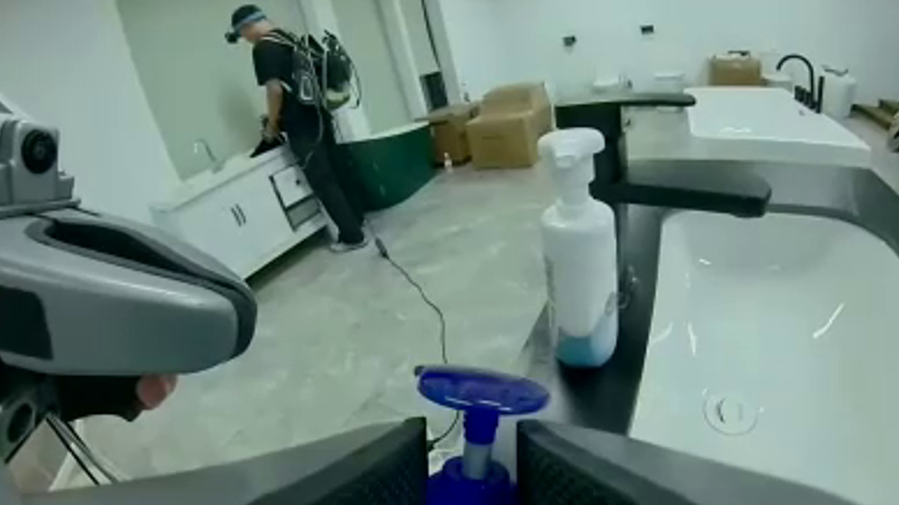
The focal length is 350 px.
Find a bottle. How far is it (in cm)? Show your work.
Location: (580, 237)
Endpoints: (543, 250), (614, 245)
Size in the image = √((614 - 543)² + (250 - 245)²) = 71 px
Real size ≈ 4.5 cm
Distance from the camera = focal length × real size / size in the image = 350 × 4.5 / 71 = 22.2 cm
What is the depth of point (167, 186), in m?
1.865
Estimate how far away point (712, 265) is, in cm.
42.1
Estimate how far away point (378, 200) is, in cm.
289.7
